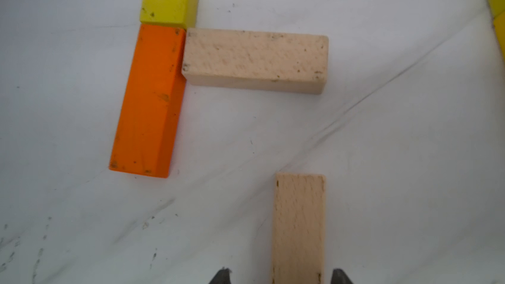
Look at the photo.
How far back from the lens is the smooth marbled table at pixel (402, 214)? Say it as you would aloud.
twelve centimetres
Tell me how long the beige crossbar is, end to end. Say it as you would aloud.
nine centimetres
So how far away from us is the orange plank at pixel (147, 100) in this picture? Say it as you would aloud.
twelve centimetres
Give me the longest visible dimension of the orange plank at pixel (147, 100). Say it as you would aloud.
eight centimetres
I'd like to know the distance between the beige crossbar at pixel (256, 59) and the beige plank at pixel (298, 245). Say it as you would aloud.
ten centimetres
Camera-to-beige crossbar range? Say it as you would aloud.
twelve centimetres
